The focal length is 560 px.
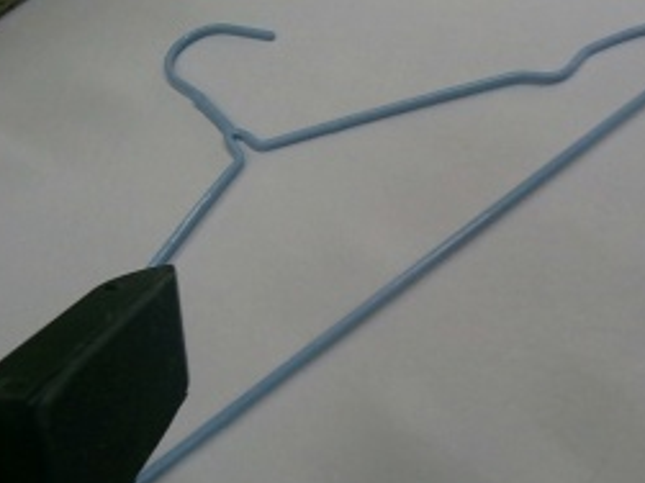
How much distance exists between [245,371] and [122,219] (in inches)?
3.94

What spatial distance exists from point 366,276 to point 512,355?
6.4 centimetres

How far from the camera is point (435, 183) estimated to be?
23.8cm

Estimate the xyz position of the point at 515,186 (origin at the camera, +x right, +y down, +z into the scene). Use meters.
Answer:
(0.081, -0.023, 0.228)

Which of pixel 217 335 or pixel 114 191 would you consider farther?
pixel 114 191

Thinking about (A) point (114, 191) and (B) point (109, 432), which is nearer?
(B) point (109, 432)

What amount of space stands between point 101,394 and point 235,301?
0.16 meters

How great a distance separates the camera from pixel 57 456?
2.48 inches

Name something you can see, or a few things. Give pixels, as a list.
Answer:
- hanger (240, 137)

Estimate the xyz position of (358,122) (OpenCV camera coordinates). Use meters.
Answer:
(0.018, -0.056, 0.264)

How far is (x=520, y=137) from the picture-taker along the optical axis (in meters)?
0.24

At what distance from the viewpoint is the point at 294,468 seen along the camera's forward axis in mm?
190

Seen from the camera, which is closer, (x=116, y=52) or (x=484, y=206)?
(x=484, y=206)

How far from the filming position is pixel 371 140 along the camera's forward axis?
25.8cm

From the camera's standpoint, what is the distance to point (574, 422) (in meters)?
0.18

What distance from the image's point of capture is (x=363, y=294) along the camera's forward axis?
218 millimetres

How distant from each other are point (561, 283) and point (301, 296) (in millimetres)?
101

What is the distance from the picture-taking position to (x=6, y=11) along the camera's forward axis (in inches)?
14.63
